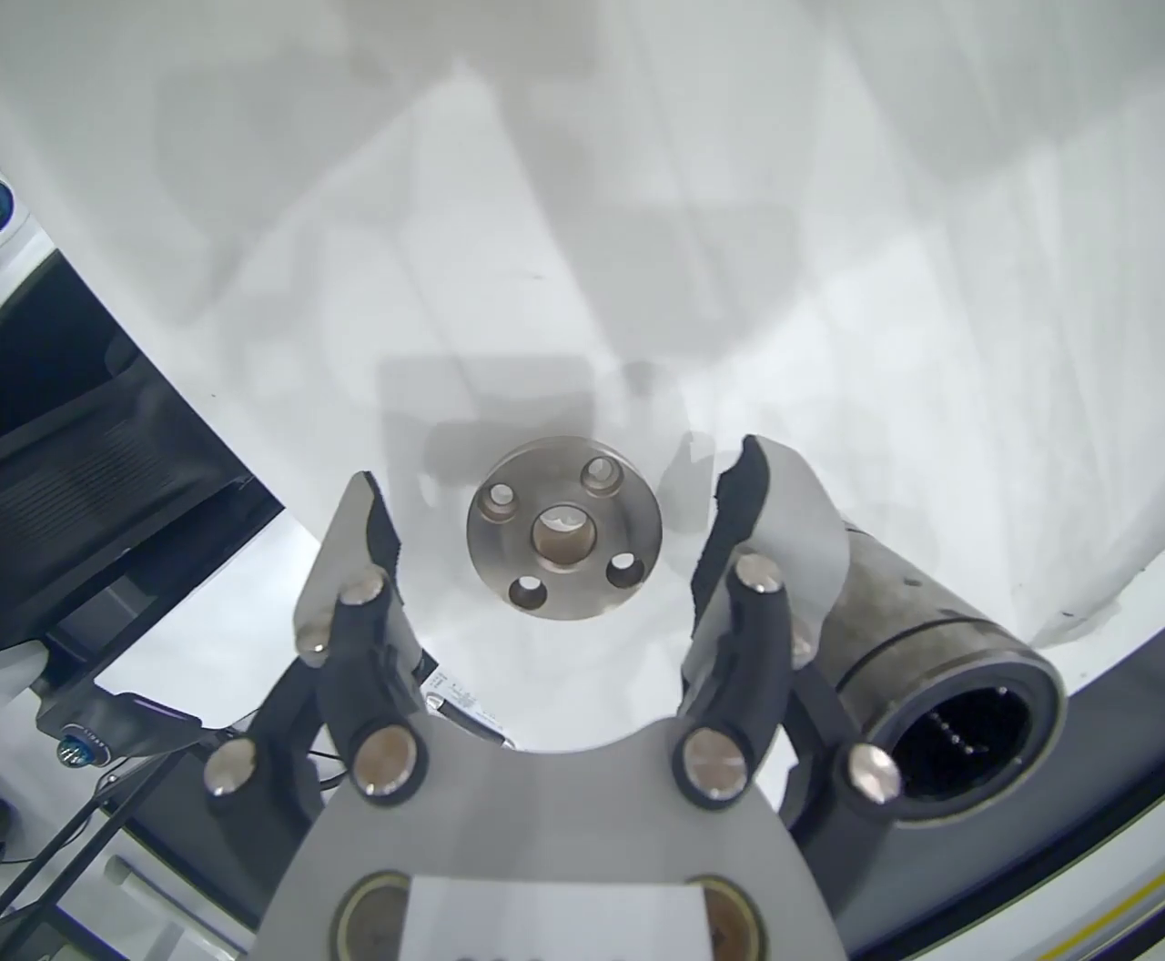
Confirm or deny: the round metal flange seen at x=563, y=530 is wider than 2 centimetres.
Yes.

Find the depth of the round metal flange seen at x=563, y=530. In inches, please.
It's roughly 4.8 inches from the lens.

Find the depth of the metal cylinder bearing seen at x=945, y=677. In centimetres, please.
It's about 8.0 centimetres away.

